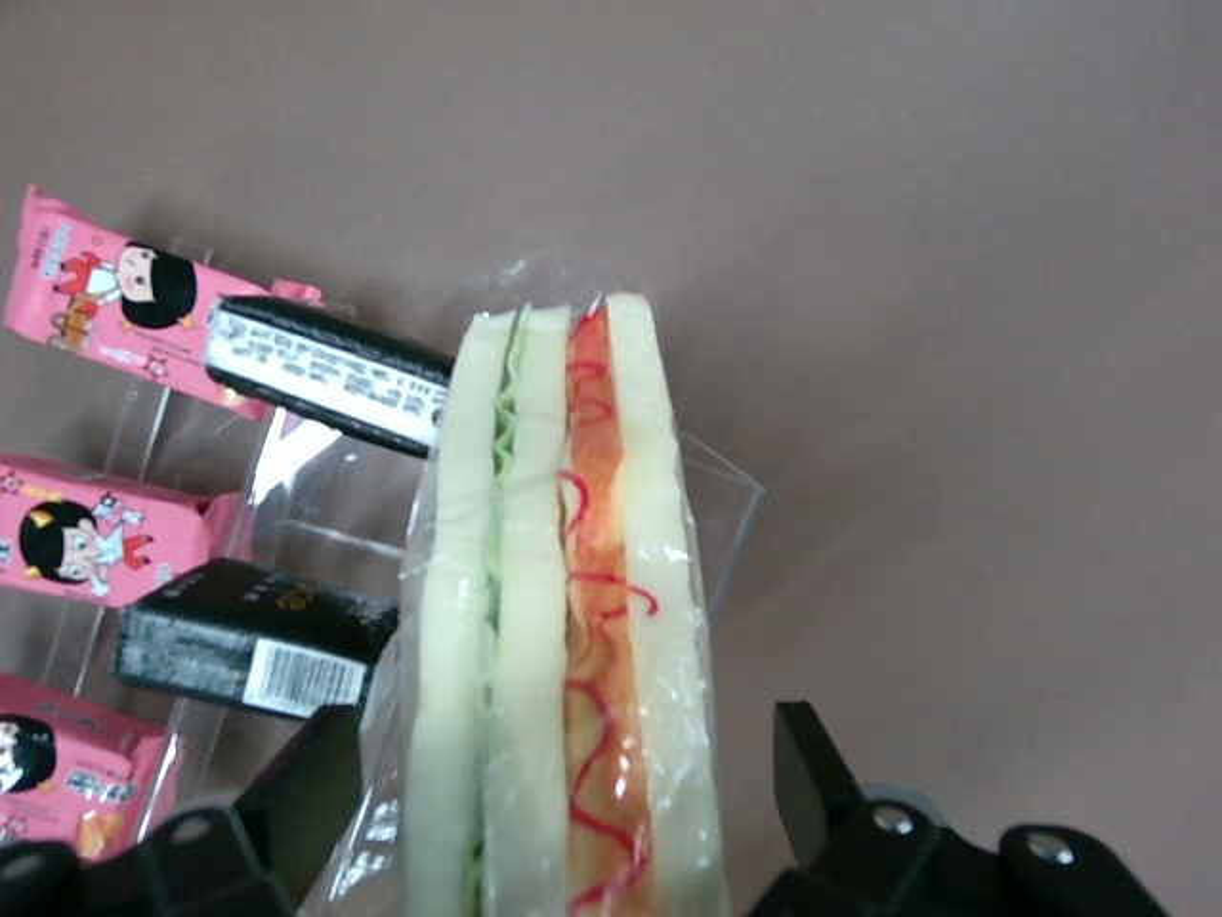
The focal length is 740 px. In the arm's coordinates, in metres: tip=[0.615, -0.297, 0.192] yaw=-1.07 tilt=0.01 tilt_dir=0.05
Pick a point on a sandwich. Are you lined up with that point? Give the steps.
Sandwich: pixel (564, 631)
Going straight down, the gripper lands at: (573, 712)
Offset right in the image: about 0.000 m
Offset up in the image: about 0.024 m
Image right, in the arm's axes = (cos(yaw), sin(yaw)) = (cos(-1.07), sin(-1.07)) = (0.480, -0.877)
Image up, in the arm's axes = (-sin(yaw), cos(yaw)) = (0.877, 0.480)
Move = offset right * image right + offset up * image up = 0.000 * (0.480, -0.877) + 0.024 * (0.877, 0.480) = (0.021, 0.012) m
Target = tip + move = (0.615, -0.297) + (0.021, 0.012) = (0.636, -0.285) m
Distance to move = sqrt(0.021^2 + 0.012^2) = 0.024 m
Lined up (within 0.02 m)? 0.024 >= 0.02, so no
